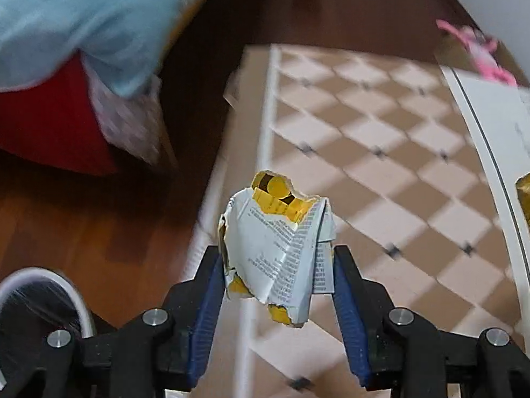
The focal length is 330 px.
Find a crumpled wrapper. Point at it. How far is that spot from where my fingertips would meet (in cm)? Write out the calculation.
Where the fingertips would meet: at (276, 254), depth ≈ 13.1 cm
Crumpled wrapper: at (276, 254), depth ≈ 12.7 cm
Ahead = object depth − fingertip depth = 12.7 − 13.1 = -0.4 cm
Right of the fingertips ≈ 0.0 cm
Down from the fingertips ≈ -0.1 cm
Straight-line distance = √(ahead² + right² + down²) = √((-0.4)² + 0.0² + (-0.1)²) = 0.4 cm
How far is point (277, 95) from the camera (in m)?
0.426
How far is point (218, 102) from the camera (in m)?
1.073
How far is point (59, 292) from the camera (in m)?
0.459
